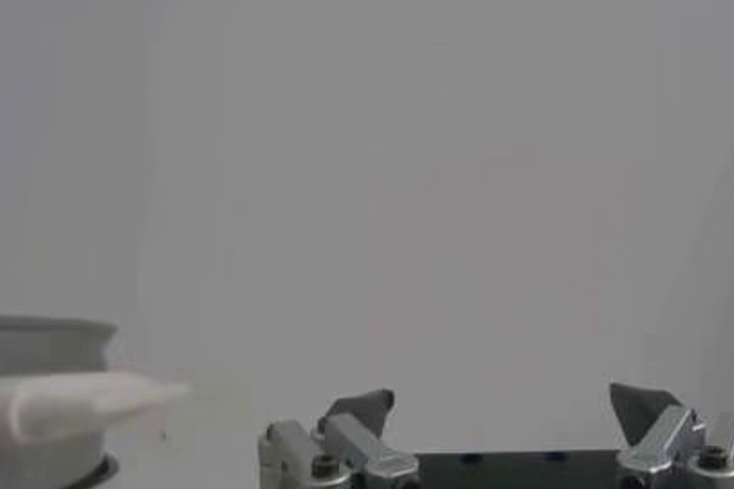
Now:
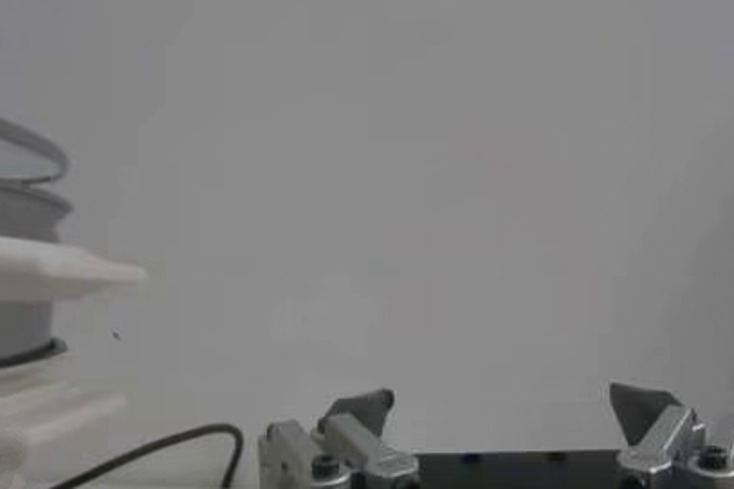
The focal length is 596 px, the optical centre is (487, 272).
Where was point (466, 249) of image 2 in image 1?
[496, 318]
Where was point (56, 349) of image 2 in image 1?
[109, 470]
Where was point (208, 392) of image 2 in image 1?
[255, 483]
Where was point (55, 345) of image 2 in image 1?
[107, 465]
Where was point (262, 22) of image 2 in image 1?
[283, 120]
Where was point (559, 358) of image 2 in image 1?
[601, 418]
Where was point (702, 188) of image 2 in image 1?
[727, 233]
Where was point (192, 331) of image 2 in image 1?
[235, 423]
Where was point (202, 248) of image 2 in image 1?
[241, 340]
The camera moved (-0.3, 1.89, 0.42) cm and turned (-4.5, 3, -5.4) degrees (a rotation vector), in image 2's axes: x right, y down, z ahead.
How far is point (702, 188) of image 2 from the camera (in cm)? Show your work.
Same point in image 1: (727, 233)
Lens distortion: small
With the camera's turn undone = (727, 233) rotated by (4.5, -3, 5.4) degrees = (698, 208)
Shift in y = 208 - 188 = 20 px
Pixels from centre = 208 - 272 = -64 px
Depth = (focal length * move down - pixels from centre * move ahead) / shift = (596 * 1.89 - (-64) * 0.42) / 20 = (1126.44 - (-26.88)) / 20 = 1153.32 / 20 = 57.7 cm
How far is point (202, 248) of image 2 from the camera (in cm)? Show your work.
Same point in image 1: (241, 340)
Lens distortion: small
With the camera's turn undone = (241, 340) rotated by (4.5, -3, 5.4) degrees = (202, 269)
Shift in y = 269 - 248 = 21 px
Pixels from centre = 269 - 272 = -3 px
Depth = (focal length * move down - pixels from centre * move ahead) / shift = (596 * 1.89 - (-3) * 0.42) / 21 = (1126.44 - (-1.26)) / 21 = 1127.7 / 21 = 53.7 cm
